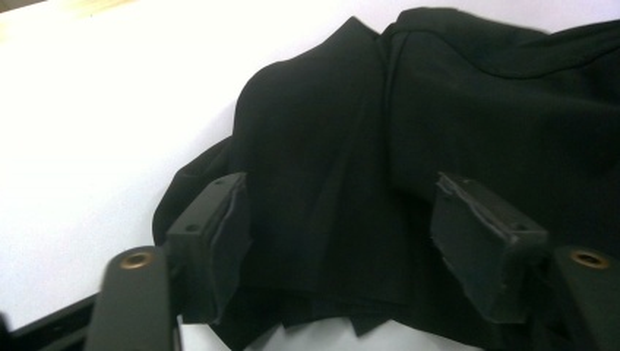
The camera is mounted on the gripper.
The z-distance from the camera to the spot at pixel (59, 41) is 223 mm.
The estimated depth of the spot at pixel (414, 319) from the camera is 132 mm.
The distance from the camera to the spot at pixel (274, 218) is 146 mm.
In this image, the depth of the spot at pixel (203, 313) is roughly 69 mm.
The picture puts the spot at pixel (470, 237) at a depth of 82 mm.
